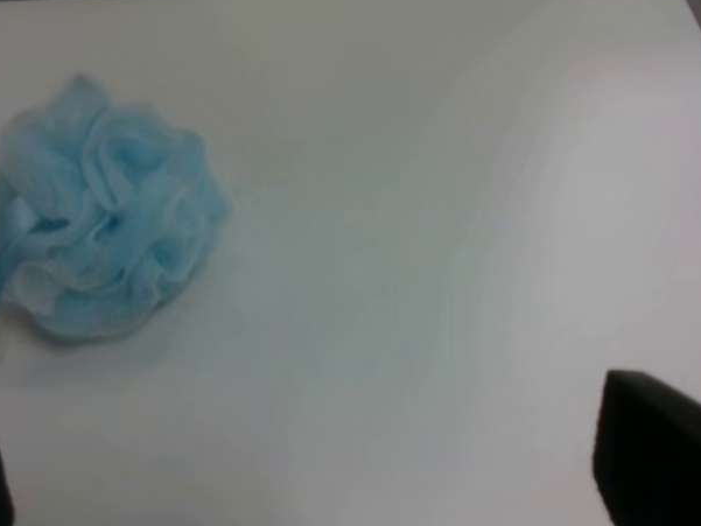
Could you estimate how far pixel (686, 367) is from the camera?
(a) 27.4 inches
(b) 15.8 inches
b
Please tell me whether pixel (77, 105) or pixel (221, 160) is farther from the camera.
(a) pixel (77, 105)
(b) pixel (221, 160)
b
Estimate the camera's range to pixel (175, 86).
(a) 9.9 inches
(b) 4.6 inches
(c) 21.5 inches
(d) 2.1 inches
c
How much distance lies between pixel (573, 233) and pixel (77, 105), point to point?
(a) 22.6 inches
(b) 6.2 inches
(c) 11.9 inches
c
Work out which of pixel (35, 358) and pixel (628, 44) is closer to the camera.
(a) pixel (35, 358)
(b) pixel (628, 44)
a
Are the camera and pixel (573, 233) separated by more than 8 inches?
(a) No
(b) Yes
b
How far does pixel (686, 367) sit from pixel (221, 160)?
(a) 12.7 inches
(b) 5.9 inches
a
